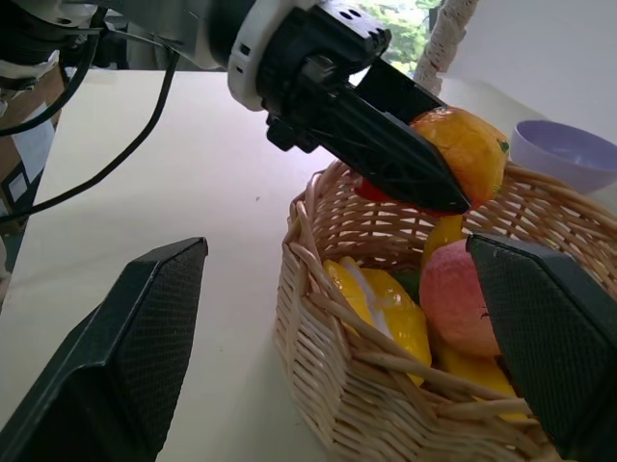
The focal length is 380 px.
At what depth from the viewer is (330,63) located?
151 mm

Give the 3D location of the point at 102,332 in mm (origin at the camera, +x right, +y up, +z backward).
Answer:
(-31, -16, -59)

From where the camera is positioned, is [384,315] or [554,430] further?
[384,315]

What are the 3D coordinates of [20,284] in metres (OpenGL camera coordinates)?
(-0.195, -0.038, -0.260)

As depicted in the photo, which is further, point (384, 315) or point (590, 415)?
point (384, 315)

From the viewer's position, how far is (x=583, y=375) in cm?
6.1

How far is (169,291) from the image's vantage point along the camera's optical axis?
7.5cm

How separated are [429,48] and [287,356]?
0.581 feet

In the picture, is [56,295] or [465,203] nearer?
[465,203]

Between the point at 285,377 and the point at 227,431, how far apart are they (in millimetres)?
45

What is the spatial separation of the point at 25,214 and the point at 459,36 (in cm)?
33.3

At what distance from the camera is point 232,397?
21.4 centimetres

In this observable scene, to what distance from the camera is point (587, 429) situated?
0.061 metres

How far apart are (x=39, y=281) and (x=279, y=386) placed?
0.184m

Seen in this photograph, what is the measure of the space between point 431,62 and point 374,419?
0.176m

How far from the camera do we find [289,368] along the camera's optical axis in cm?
20.1

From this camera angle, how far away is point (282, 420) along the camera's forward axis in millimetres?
208

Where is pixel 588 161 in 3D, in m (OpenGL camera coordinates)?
(0.363, 0.088, -0.480)

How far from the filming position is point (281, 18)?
15.0 cm

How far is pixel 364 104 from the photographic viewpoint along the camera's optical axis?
0.156 m

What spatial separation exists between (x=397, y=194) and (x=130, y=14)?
0.148 m

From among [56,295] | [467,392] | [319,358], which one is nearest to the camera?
[467,392]

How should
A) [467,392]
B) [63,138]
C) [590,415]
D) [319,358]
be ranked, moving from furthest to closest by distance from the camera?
[63,138] > [319,358] > [467,392] > [590,415]
